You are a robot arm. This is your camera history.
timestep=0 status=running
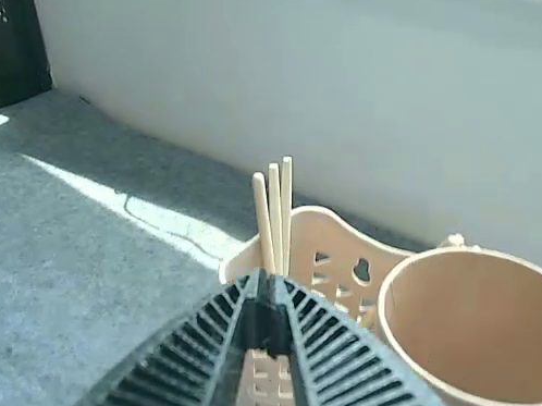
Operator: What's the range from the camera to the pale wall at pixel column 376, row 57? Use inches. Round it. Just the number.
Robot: 16
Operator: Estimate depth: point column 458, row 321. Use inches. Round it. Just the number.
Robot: 8
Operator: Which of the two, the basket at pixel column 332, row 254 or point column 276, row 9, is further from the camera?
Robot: point column 276, row 9
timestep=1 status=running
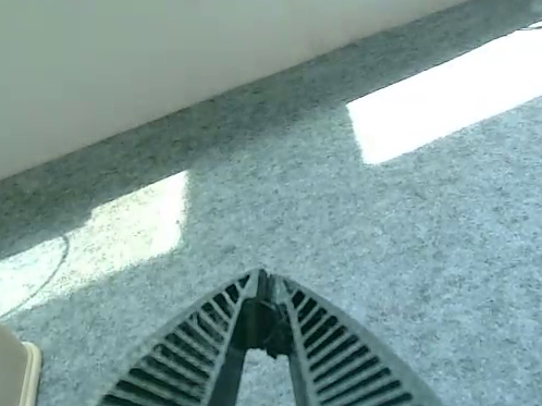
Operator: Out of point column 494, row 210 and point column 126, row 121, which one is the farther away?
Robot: point column 126, row 121
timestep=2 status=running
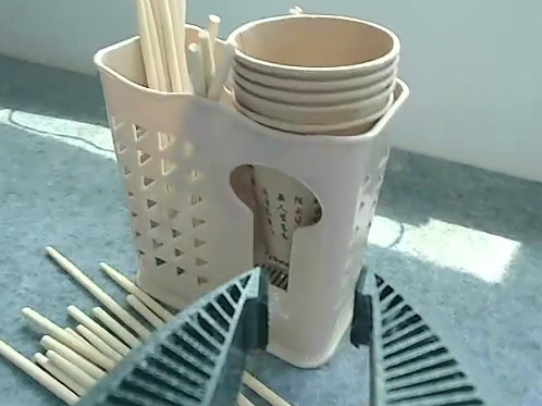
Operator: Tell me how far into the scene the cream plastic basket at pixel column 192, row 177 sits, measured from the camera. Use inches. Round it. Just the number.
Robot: 10
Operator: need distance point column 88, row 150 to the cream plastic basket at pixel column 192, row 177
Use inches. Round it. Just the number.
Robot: 10
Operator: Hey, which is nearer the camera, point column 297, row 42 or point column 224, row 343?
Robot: point column 224, row 343
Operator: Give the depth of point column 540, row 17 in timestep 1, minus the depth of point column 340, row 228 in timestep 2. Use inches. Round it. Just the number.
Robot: 8
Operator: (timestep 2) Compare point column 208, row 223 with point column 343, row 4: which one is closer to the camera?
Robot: point column 208, row 223
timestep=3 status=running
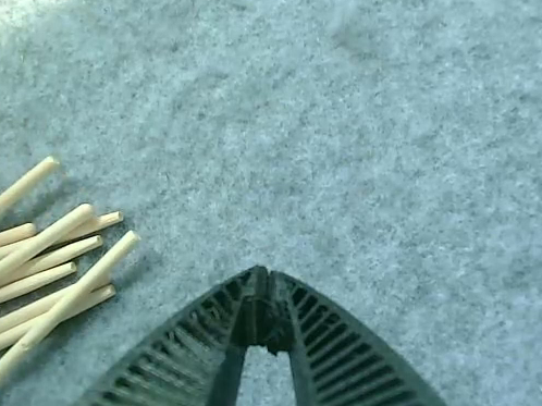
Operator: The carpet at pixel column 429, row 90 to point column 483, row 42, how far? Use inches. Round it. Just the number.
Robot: 1
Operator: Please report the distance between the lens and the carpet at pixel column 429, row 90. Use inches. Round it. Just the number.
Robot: 7
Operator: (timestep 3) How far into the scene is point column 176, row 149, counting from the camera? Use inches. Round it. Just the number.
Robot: 8
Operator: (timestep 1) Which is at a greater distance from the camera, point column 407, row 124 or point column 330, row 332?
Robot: point column 407, row 124
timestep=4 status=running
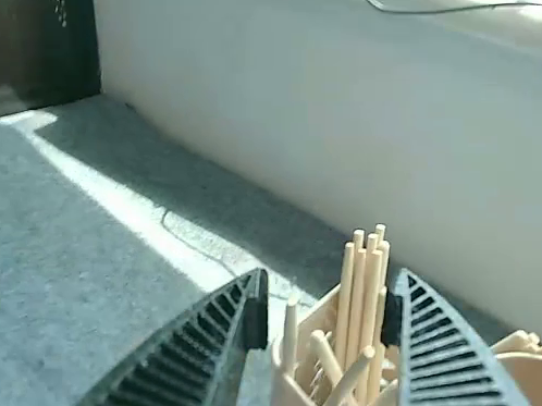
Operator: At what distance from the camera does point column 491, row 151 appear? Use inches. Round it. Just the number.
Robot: 15
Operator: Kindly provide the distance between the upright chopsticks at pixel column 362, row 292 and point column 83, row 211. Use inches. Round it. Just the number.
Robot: 15
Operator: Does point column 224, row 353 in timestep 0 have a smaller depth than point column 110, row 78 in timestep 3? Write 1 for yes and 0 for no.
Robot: 1
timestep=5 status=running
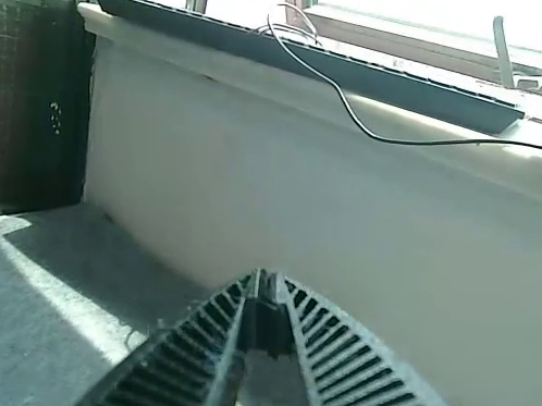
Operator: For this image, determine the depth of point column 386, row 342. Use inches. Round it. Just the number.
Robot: 18
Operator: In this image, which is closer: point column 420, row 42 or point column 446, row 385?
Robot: point column 446, row 385
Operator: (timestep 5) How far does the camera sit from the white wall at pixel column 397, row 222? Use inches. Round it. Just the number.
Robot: 17
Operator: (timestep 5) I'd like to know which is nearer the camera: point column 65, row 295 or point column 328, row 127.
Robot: point column 328, row 127
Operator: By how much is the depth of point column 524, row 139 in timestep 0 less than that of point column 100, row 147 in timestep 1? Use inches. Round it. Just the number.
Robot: 3
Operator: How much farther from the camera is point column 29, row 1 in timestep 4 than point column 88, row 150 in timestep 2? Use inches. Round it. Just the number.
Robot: 6
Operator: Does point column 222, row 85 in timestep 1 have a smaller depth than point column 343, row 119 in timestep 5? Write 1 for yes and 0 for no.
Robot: 0
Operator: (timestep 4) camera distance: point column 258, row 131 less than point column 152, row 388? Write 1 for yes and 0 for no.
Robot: 0
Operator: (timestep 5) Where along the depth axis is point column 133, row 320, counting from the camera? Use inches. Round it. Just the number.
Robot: 20
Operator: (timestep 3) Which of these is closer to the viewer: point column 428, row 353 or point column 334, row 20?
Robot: point column 428, row 353
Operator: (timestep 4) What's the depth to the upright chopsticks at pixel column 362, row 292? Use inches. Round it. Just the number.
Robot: 9
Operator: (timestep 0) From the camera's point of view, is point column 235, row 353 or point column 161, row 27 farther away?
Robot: point column 161, row 27
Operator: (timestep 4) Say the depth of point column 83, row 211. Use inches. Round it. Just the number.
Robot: 20
